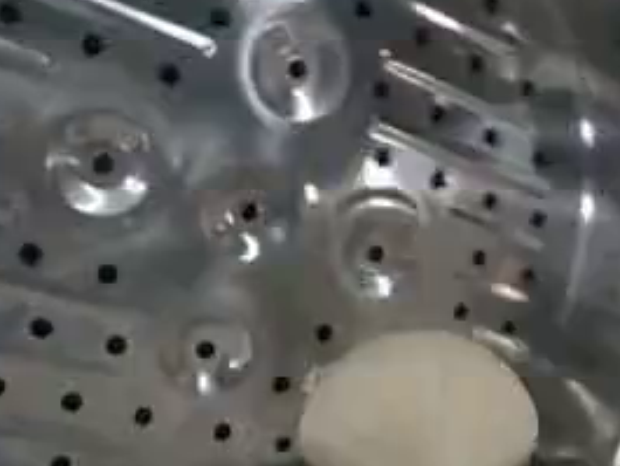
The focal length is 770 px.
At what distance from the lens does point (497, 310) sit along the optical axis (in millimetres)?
305

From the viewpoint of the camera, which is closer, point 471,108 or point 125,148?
point 125,148

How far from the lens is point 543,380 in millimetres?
294

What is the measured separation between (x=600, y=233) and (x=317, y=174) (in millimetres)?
117

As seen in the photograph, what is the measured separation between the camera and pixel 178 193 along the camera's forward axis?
0.864ft

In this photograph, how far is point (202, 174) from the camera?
0.265m

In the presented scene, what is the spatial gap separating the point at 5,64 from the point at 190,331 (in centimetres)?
10.2

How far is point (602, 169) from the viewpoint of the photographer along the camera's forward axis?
0.297m

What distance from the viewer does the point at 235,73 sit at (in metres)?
0.264

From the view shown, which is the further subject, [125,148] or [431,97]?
[431,97]

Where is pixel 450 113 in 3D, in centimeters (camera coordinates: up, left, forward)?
(4.5, -5.4, 29.0)

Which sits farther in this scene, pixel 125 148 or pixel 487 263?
pixel 487 263

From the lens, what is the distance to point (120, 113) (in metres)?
0.255

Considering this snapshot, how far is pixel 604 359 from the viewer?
27.5 centimetres

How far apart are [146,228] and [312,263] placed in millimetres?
59

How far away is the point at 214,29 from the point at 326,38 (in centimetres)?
3.9

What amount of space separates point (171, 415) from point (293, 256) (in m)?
0.072

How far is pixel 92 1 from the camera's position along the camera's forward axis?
0.813ft

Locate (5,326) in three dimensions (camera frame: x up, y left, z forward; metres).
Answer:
(-0.031, 0.098, 0.255)

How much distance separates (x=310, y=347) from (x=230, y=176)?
69mm

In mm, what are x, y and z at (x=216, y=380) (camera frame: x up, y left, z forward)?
(-54, 33, 278)
